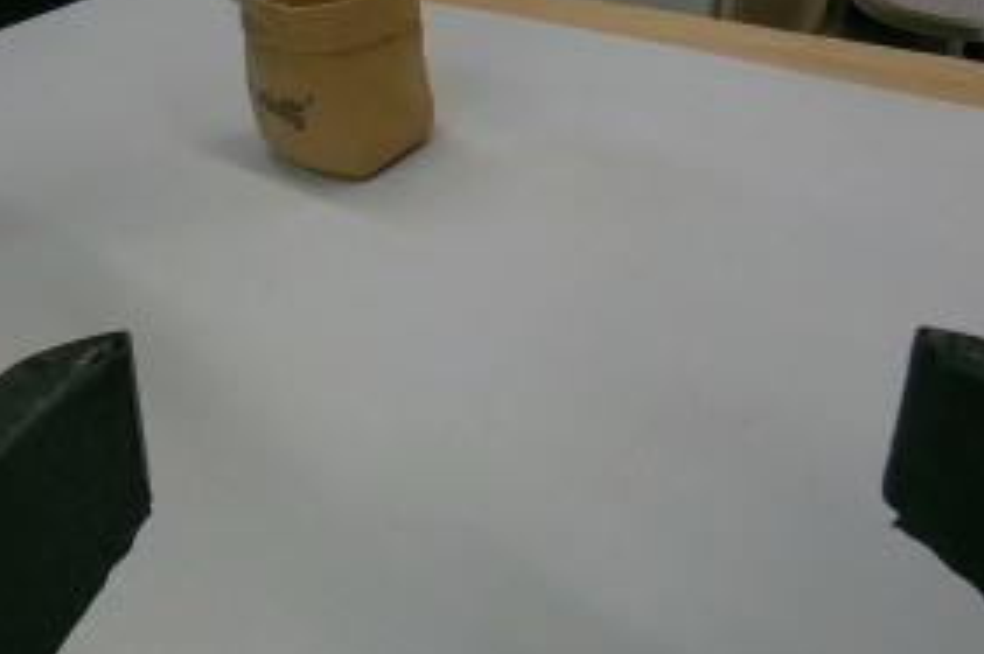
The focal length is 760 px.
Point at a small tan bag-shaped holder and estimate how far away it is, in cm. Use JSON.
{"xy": [337, 68], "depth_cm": 30.3}
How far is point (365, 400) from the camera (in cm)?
23.3
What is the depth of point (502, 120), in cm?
36.3
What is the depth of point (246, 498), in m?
0.209
